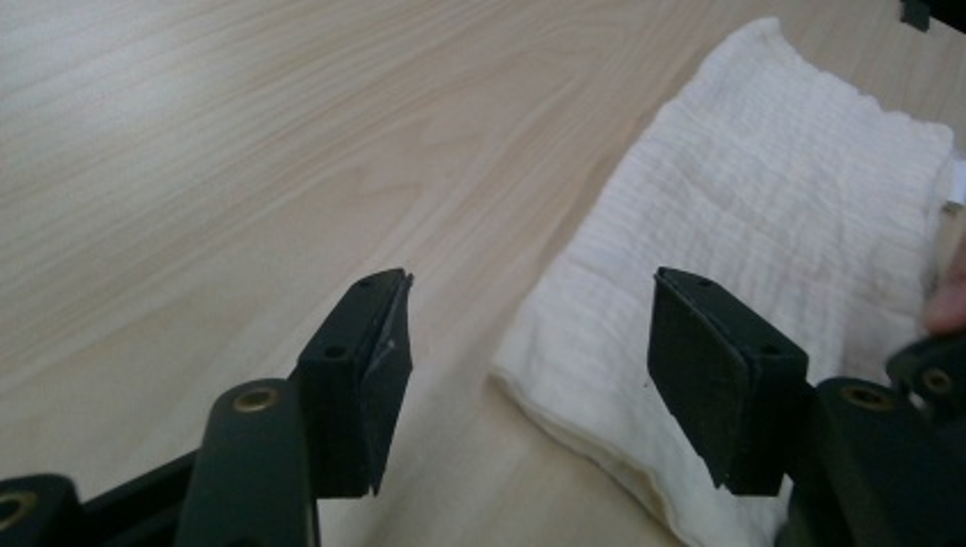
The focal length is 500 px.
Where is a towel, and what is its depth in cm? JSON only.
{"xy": [775, 188], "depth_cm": 23.2}
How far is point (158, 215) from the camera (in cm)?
16.4
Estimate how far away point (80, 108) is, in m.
0.18
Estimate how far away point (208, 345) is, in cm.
14.5
